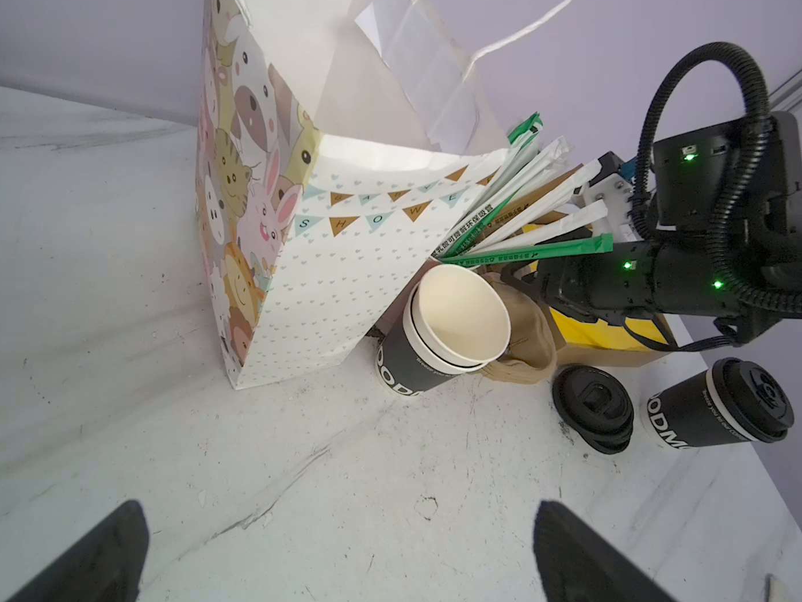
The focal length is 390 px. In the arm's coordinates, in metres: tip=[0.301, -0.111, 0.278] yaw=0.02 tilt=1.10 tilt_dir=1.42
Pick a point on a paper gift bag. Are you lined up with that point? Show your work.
Paper gift bag: pixel (338, 173)
Spot straight below the gripper: (235, 572)
Error right in the image ≈ -0.001 m
Error up in the image ≈ 0.124 m
Image right, in the arm's axes = (cos(yaw), sin(yaw)) = (cos(0.02), sin(0.02)) = (1.000, 0.020)
Image up, in the arm's axes = (-sin(yaw), cos(yaw)) = (-0.020, 1.000)
Move = error right · image right + error up · image up = -0.001 · (1.000, 0.020) + 0.124 · (-0.020, 1.000) = (-0.003, 0.124) m
Target = tip + move = (0.301, -0.111) + (-0.003, 0.124) = (0.298, 0.013) m
Distance to move = √((-0.003)² + 0.124²) = 0.124 m
Lined up (within 0.02 m)? 0.124 ≥ 0.02, so no
